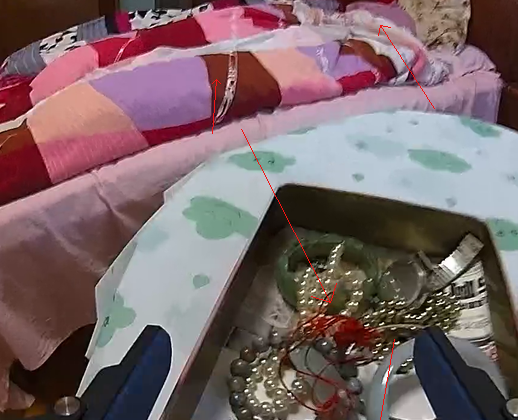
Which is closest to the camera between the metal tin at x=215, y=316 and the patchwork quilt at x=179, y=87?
The metal tin
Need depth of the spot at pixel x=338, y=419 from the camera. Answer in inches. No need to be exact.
6 in
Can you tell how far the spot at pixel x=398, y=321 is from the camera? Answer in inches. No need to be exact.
7 in
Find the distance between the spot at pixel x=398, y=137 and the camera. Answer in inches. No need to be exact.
16 in
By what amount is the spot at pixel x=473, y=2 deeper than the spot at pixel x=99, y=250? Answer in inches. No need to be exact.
24 in
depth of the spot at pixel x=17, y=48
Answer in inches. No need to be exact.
90 in
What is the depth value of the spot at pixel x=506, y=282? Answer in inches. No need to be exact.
7 in
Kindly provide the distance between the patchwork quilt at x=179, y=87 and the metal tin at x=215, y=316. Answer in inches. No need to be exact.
27 in
